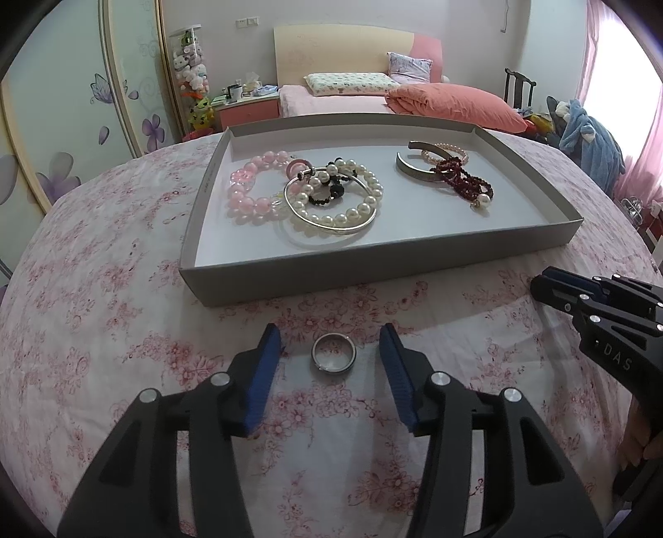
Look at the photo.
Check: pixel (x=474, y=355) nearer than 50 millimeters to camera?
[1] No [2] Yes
1
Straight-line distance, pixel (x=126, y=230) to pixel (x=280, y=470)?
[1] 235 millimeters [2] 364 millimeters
1
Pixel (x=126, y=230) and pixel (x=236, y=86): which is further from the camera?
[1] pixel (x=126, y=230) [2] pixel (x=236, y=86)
2
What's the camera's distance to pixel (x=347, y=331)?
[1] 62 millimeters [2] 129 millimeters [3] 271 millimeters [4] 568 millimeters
2
